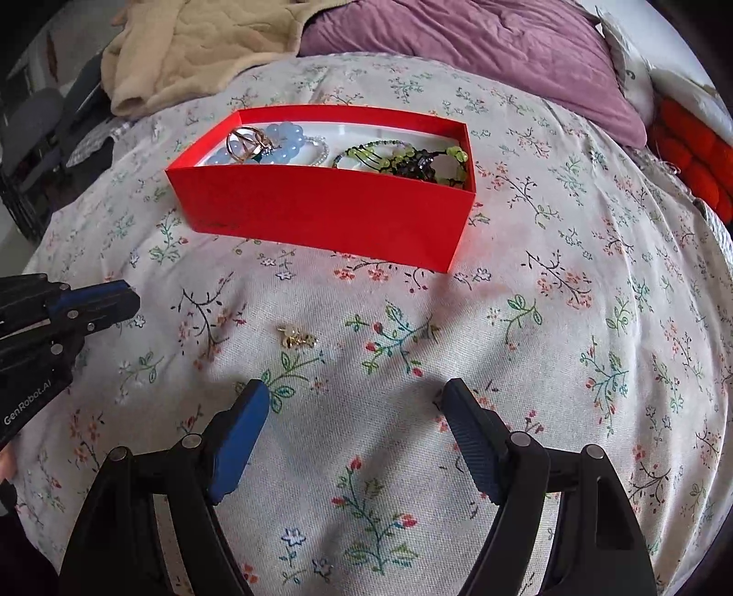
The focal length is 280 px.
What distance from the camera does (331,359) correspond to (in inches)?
4.95

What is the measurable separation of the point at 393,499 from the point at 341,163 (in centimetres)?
17.9

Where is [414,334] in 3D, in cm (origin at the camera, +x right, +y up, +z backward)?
(2.7, -1.2, -13.2)

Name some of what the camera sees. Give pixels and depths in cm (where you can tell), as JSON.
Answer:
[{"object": "red box", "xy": [330, 215], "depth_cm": 14.1}, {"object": "purple duvet", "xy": [480, 49]}]

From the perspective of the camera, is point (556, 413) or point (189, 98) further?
point (189, 98)

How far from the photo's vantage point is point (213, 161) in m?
0.157

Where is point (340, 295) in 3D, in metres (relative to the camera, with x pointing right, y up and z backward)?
(-0.009, 0.007, -0.143)

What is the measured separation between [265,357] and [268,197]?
84 millimetres

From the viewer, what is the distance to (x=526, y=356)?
0.118 m

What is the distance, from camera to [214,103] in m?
0.311

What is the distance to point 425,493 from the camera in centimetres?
9.3

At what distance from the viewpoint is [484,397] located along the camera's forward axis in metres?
0.110

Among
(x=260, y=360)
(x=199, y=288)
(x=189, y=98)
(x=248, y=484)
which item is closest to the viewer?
(x=248, y=484)

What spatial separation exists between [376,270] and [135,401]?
6.17 inches

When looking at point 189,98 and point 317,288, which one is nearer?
point 317,288

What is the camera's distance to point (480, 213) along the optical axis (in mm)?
180

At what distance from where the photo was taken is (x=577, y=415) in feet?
0.336

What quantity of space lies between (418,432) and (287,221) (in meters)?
0.128
